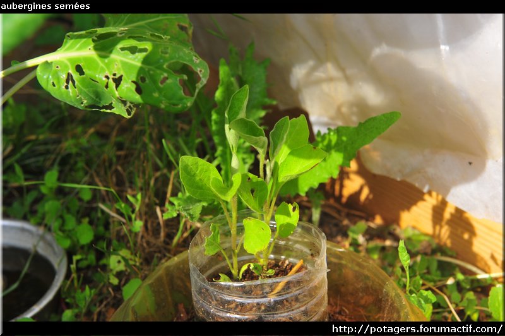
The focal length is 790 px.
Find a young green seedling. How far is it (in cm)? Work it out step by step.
Pixel: (253, 186)
Edges: (234, 278), (247, 87)
Apparent size = sqrt((247 - 234)^2 + (278 - 87)^2) = 191 px
True size: about 12.3 cm
Distance from the camera = focal length * true size / apparent size = 790 * 12.3 / 191 = 50.9 cm
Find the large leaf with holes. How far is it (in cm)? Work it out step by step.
Pixel: (122, 70)
Edges: (38, 70), (207, 70)
Apparent size = 207 - 38 = 169 px
True size: about 11.7 cm
Distance from the camera = focal length * true size / apparent size = 790 * 11.7 / 169 = 54.7 cm
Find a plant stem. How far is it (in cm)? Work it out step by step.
Pixel: (234, 237)
Edges: (233, 195), (236, 278)
Apparent size = sqrt((236 - 233)^2 + (278 - 195)^2) = 83 px
True size: about 5.5 cm
Distance from the camera = focal length * true size / apparent size = 790 * 5.5 / 83 = 52.3 cm
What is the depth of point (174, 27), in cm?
58.8
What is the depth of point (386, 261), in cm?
69.9
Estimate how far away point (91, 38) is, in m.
0.551
